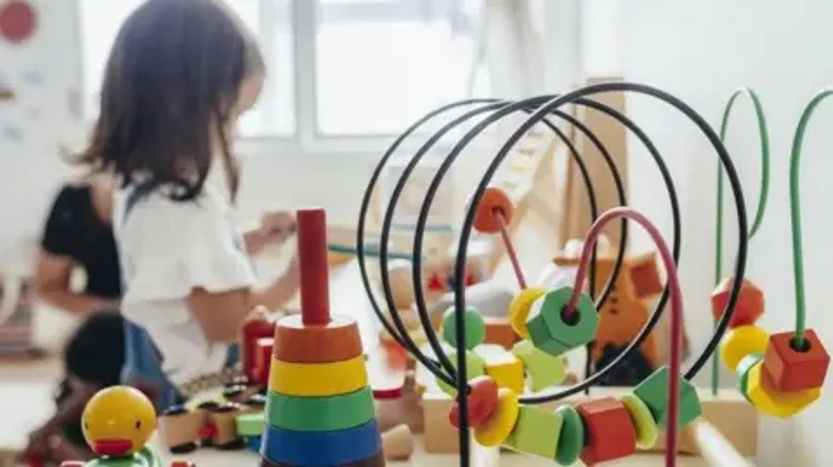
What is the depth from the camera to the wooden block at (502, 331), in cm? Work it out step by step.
Edge pixels: (485, 338), (520, 338)
Real span across the view ~ 2.8 cm
Apparent span = 520 - 485 = 35 px
Focal length ~ 1020 px
Depth = focal length * real span / apparent span = 1020 * 2.8 / 35 = 81.6 cm
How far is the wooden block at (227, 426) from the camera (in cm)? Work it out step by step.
Edge pixels: (226, 402), (226, 449)
Real span across the view ~ 3.2 cm
Apparent span = 449 - 402 = 47 px
Depth = focal length * real span / apparent span = 1020 * 3.2 / 47 = 69.4 cm
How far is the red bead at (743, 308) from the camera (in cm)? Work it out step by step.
Edge pixels: (711, 302), (764, 302)
Real span across the view ~ 2.8 cm
Apparent span = 764 - 711 = 53 px
Depth = focal length * real span / apparent span = 1020 * 2.8 / 53 = 53.9 cm
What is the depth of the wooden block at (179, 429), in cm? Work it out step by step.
Edge pixels: (180, 405), (180, 453)
Real span across the view ~ 3.3 cm
Apparent span = 453 - 405 = 48 px
Depth = focal length * real span / apparent span = 1020 * 3.3 / 48 = 70.1 cm
